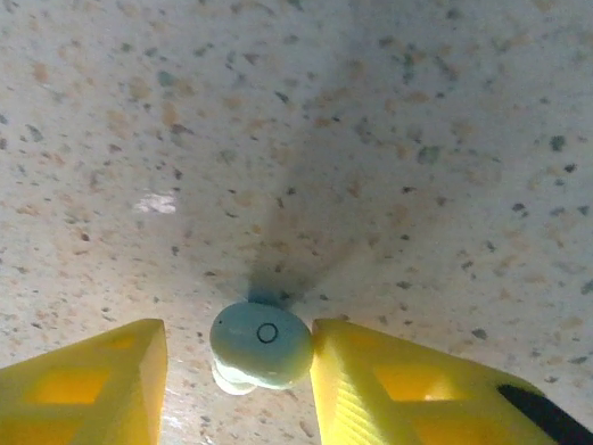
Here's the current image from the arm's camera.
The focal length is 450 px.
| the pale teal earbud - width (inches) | 0.8 |
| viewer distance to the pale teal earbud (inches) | 3.4 |
